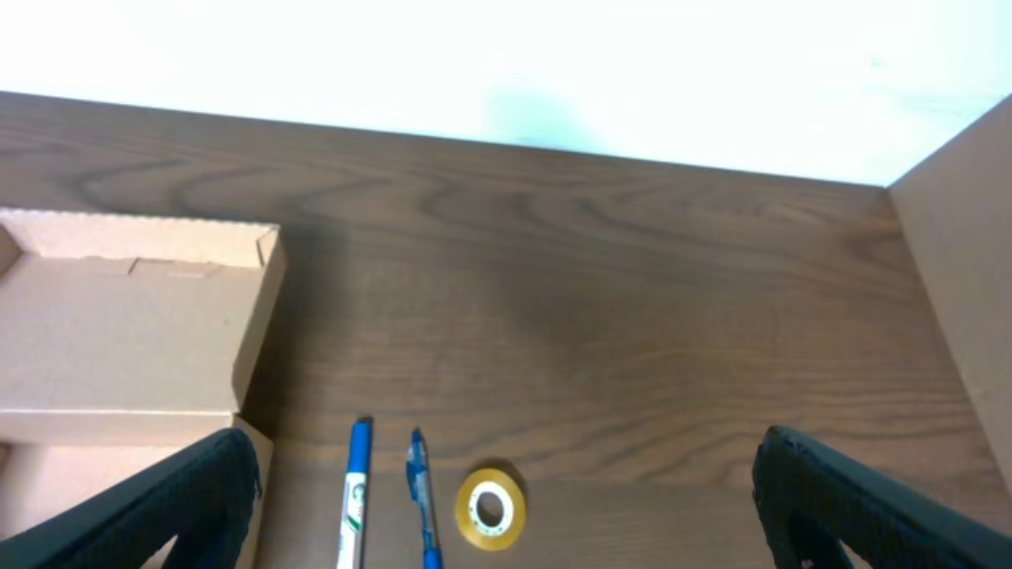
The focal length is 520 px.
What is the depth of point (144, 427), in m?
0.34
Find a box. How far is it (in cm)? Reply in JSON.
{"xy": [138, 294], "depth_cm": 37.2}
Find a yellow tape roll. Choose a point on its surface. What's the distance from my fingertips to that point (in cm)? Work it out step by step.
Where the fingertips would meet: pixel (500, 470), depth ≈ 9.5 cm
Yellow tape roll: pixel (490, 481), depth ≈ 39.8 cm
Forward = object depth - fingertip depth = 39.8 - 9.5 = 30.3 cm
Right of the fingertips ≈ -0.8 cm
Down from the fingertips ≈ 12.0 cm
Distance = √(forward² + right² + down²) = √(30.3² + (-0.8)² + 12.0²) = 32.6 cm
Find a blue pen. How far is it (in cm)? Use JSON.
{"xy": [359, 449], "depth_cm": 40.2}
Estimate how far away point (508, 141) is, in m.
0.57
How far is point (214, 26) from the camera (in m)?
0.45
